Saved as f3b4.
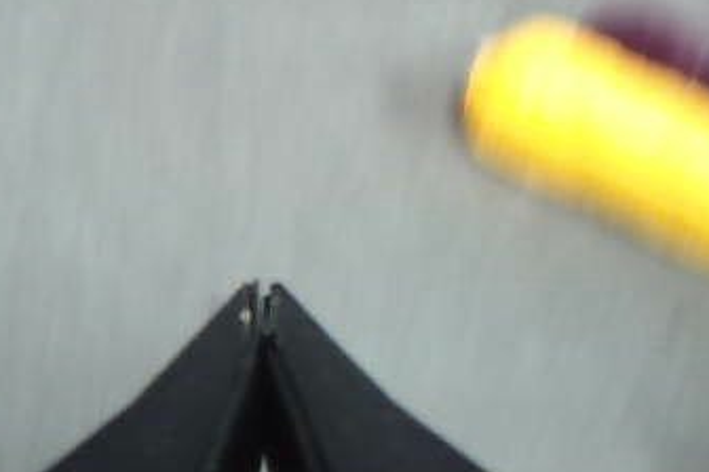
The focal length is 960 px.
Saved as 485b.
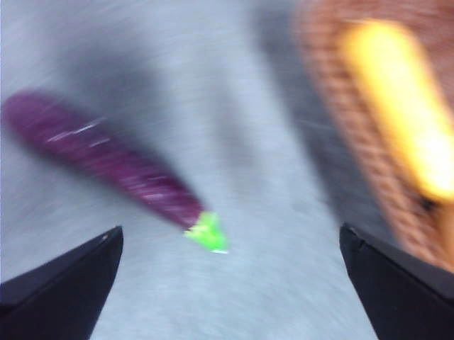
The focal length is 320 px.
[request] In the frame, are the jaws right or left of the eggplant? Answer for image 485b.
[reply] right
